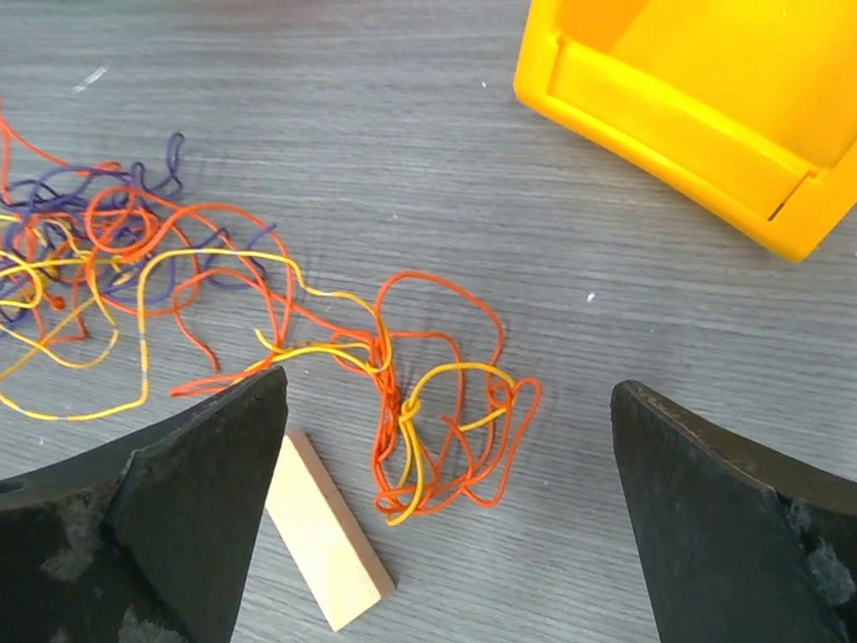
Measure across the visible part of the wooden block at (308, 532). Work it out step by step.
Actual size ≈ 2.8 cm
Opposite edges: (286, 546), (349, 509)
Apparent size = sqrt((349 - 286)^2 + (546 - 509)^2) = 73 px
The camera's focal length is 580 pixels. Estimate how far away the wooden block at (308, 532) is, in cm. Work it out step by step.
Depth = focal length * actual size / apparent size = 580 * 2.8 / 73 = 22.2 cm
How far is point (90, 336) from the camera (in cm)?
29.5
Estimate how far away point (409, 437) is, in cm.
23.4
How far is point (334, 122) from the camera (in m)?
0.276
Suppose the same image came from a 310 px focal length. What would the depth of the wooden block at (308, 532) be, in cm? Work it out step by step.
Depth = focal length * actual size / apparent size = 310 * 2.8 / 73 = 11.9 cm
